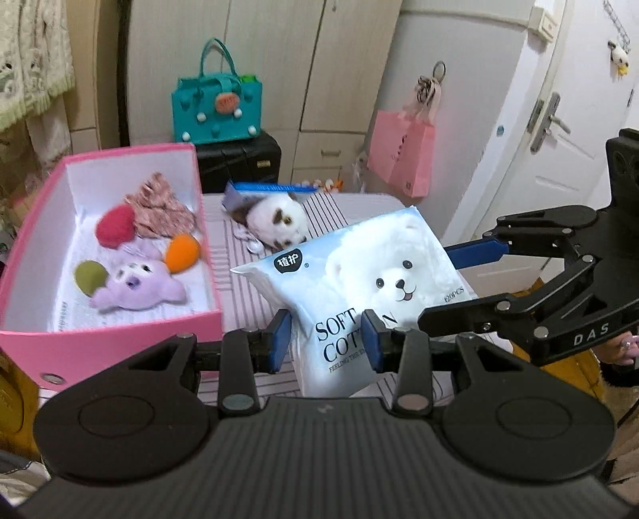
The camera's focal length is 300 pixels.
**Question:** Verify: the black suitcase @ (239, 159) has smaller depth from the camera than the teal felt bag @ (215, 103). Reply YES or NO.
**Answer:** NO

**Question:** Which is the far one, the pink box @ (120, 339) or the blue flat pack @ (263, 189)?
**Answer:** the blue flat pack

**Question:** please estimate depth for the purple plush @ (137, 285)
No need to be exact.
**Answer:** 27cm

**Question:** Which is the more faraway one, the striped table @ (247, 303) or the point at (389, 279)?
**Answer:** the striped table @ (247, 303)

